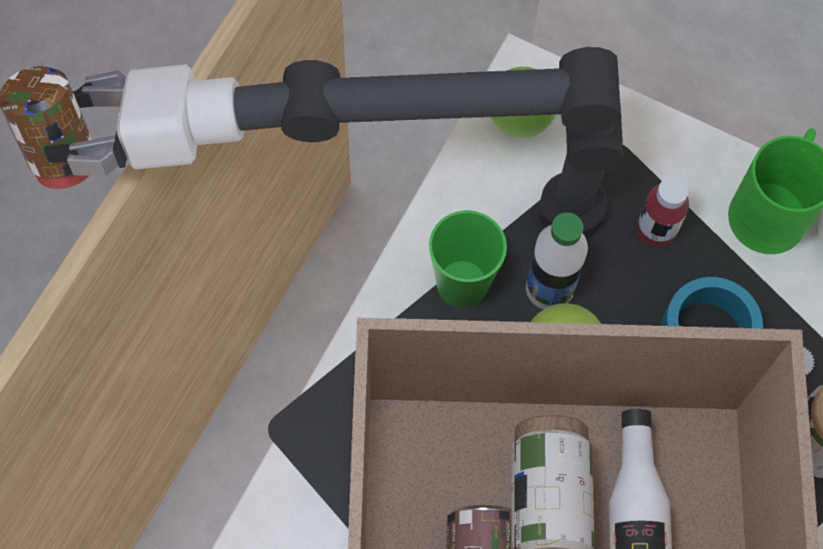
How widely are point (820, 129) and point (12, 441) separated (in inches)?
39.85

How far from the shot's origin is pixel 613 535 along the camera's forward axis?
4.658 feet

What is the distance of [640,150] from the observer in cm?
162.5

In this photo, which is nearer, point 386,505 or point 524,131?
point 386,505

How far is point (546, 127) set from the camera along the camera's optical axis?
159.7 centimetres

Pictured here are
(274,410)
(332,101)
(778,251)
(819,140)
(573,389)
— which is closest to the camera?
(332,101)

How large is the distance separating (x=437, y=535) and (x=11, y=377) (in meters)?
0.443

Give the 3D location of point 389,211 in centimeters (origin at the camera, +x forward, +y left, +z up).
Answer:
(230.4, 3.4, 9.9)

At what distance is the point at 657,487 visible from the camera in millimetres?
1426

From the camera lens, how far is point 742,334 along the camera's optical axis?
1.311 m

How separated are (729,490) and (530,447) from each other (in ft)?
0.783

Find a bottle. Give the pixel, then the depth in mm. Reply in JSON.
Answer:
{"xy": [663, 212], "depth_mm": 1511}

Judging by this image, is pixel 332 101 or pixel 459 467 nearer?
pixel 332 101

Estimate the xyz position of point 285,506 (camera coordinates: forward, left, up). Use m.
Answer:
(1.470, 0.127, -0.233)

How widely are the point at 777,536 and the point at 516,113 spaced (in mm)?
455

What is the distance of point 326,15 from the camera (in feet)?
5.880

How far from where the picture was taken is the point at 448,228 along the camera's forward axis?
1494 mm

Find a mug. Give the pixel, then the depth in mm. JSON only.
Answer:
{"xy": [785, 184], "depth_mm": 1599}

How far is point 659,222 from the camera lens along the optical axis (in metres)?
1.525
